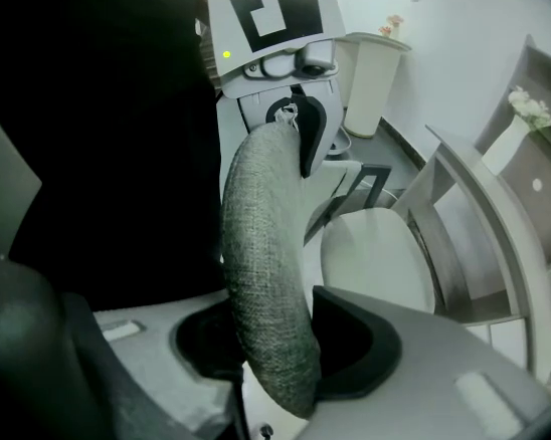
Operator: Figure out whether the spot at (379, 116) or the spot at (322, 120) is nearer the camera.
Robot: spot at (322, 120)
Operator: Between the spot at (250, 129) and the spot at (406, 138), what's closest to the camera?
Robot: spot at (250, 129)
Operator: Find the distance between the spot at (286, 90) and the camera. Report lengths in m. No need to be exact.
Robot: 0.11
